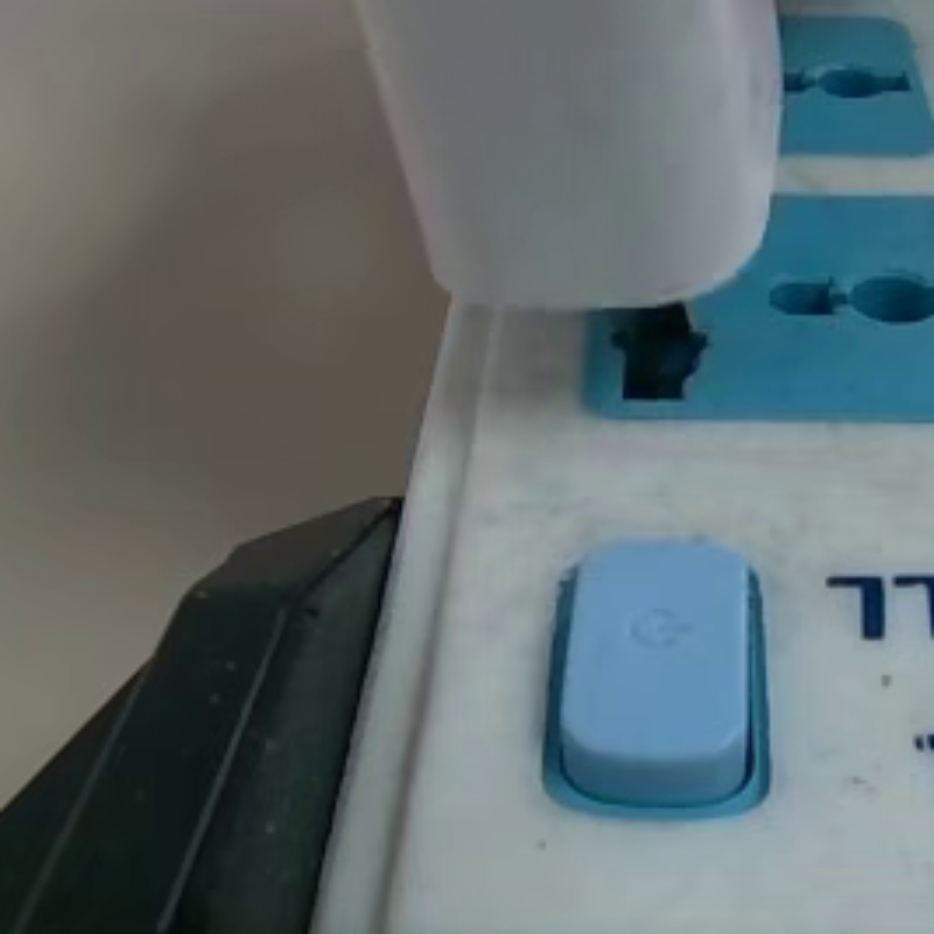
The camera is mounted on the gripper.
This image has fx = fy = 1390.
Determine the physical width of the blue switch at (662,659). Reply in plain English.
About 1.2 centimeters, judging by the image.
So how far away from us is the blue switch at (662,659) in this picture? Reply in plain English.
Looks like 8.2 centimeters.
